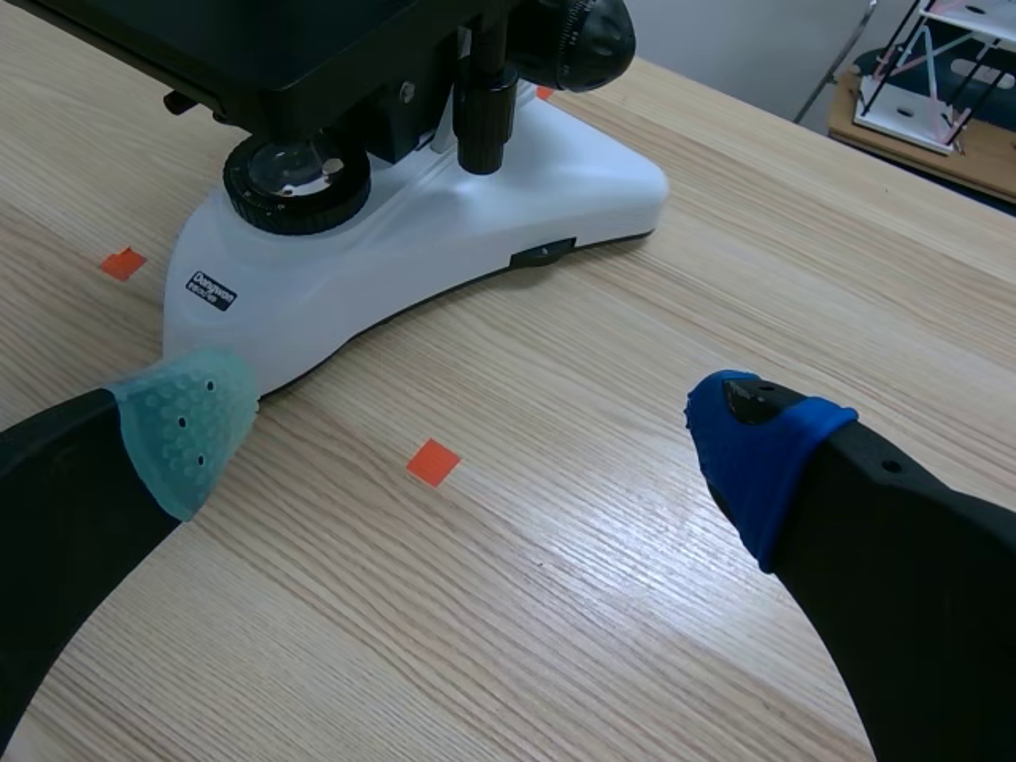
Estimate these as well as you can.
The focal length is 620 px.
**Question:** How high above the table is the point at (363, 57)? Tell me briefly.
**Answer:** Relative to the table, the height of the point at (363, 57) is 17.6 cm.

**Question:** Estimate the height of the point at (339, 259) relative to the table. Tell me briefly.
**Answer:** The point at (339, 259) is 6.5 cm above the table.

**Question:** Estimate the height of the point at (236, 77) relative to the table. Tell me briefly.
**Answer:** The point at (236, 77) is 18.0 cm above the table.

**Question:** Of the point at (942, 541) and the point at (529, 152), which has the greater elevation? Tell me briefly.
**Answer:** Of the point at (942, 541) and the point at (529, 152), the point at (942, 541) is higher.

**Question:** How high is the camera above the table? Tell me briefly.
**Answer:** The lens's height over the table is 28.3 cm.

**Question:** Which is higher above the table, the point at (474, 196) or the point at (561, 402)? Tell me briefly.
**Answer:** Of the point at (474, 196) and the point at (561, 402), the point at (474, 196) is higher.

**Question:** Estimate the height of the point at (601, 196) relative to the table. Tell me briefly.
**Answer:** Relative to the table, the height of the point at (601, 196) is 4.3 cm.

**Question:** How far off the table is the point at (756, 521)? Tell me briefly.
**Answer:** The point at (756, 521) is 18.8 cm above the table.

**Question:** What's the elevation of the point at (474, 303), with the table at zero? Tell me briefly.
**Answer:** Measured up from the table, the point at (474, 303) is at 0.0 cm.

